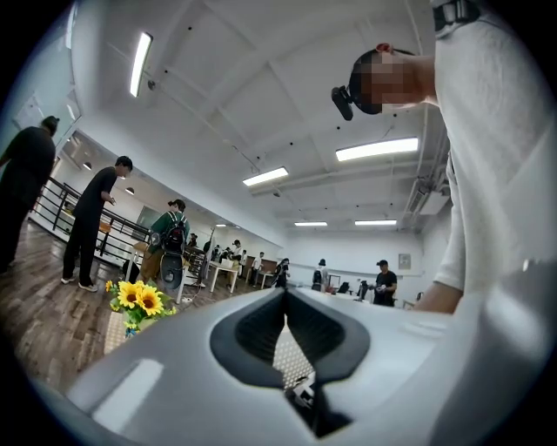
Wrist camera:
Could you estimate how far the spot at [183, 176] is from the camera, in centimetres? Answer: 281.6
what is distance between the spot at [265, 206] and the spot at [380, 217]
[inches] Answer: 167.0
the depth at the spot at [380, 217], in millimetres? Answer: 3816
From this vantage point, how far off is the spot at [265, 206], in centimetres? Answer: 515.0
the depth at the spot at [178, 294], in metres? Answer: 1.743
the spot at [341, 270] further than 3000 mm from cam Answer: yes
